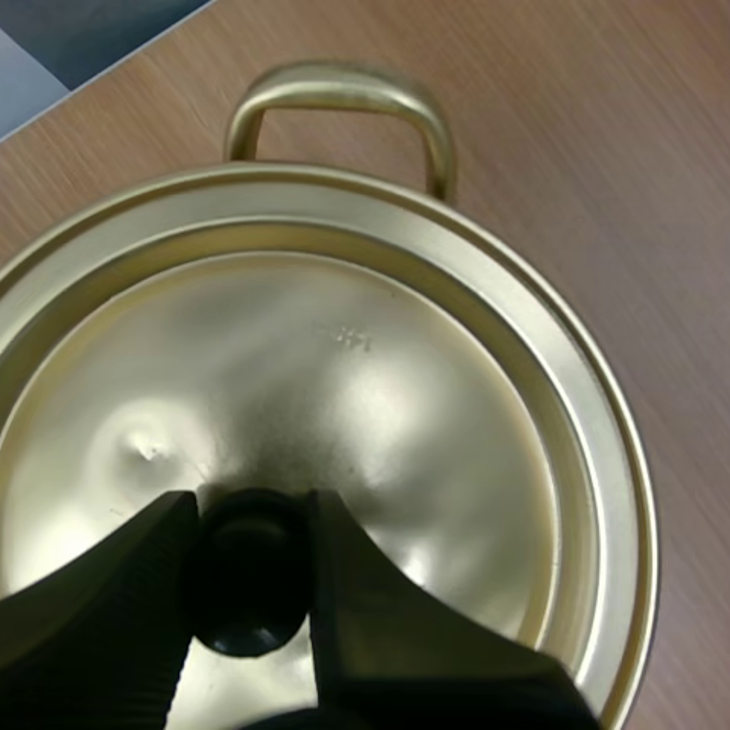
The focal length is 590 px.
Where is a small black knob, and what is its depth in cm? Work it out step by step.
Location: (248, 586)
Edge pixels: (247, 491), (247, 657)
Apparent size = 657 - 491 = 166 px
Real size ≈ 3.3 cm
Depth = focal length × real size / apparent size = 590 × 3.3 / 166 = 11.7 cm
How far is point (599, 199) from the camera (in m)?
0.209
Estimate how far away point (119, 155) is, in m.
0.224
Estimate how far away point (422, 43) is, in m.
0.219
